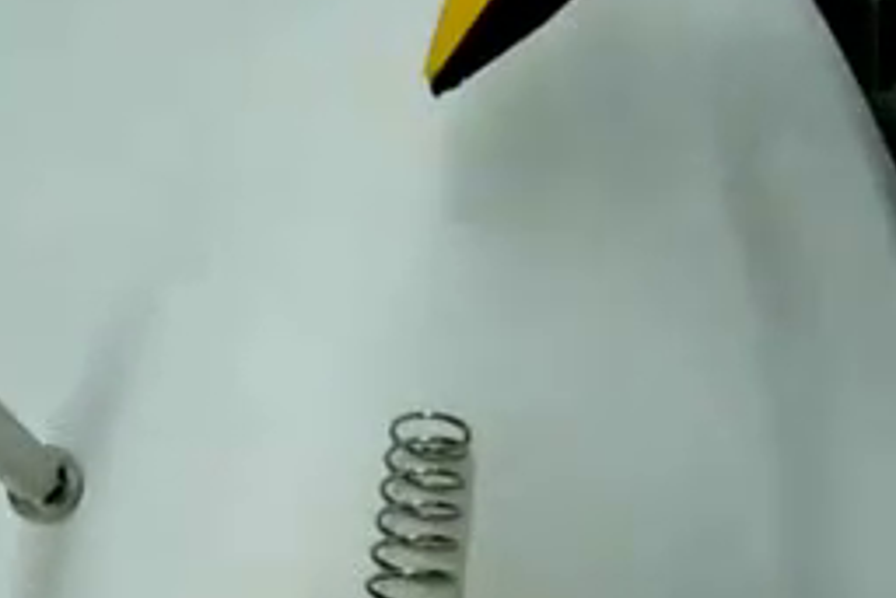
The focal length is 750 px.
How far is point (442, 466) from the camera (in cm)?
14.5
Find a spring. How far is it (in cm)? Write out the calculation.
Pixel: (418, 543)
Opposite edges: (373, 548), (463, 558)
Size in the image = √((463 − 373)² + (558 − 548)²) = 91 px
True size ≈ 1.7 cm
Distance from the camera = focal length × true size ÷ size in the image = 750 × 1.7 ÷ 91 = 14.0 cm
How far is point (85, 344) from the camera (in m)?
0.165
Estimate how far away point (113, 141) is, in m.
0.206
